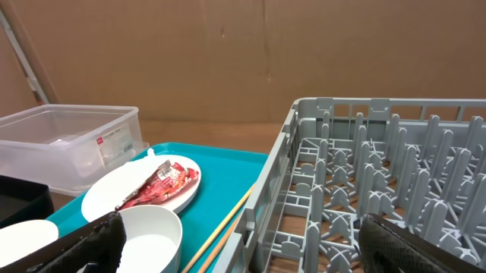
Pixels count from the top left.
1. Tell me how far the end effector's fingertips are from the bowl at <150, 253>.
Distance from the claw tips to the bowl at <150, 253> is estimated at 0.254 metres.
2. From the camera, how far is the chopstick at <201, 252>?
From the look of it, the chopstick at <201, 252> is 0.294 metres from the camera.
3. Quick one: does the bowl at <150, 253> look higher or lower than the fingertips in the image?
In the image, the bowl at <150, 253> appears lower than the fingertips.
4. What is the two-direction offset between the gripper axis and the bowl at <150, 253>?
The alignment correction needed for the bowl at <150, 253> in the gripper's own frame is 0.110 metres to the left and 0.183 metres down.
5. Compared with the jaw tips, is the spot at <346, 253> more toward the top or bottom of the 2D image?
The spot at <346, 253> is closer to the bottom edge than the jaw tips.
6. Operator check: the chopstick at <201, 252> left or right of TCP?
With the gripper as reference, the chopstick at <201, 252> sits to the left.
